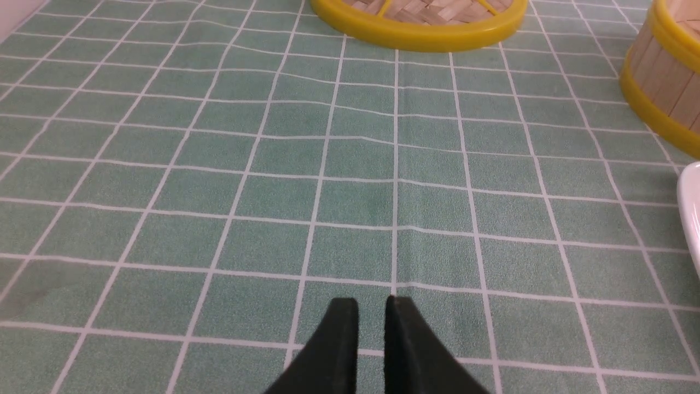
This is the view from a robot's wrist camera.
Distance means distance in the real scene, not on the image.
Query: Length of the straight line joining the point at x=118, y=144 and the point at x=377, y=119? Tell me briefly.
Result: Best guess: 18.8 centimetres.
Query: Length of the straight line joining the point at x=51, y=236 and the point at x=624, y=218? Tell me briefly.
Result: Best guess: 34.7 centimetres.
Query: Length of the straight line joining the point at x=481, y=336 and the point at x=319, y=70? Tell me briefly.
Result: Best guess: 27.4 centimetres.
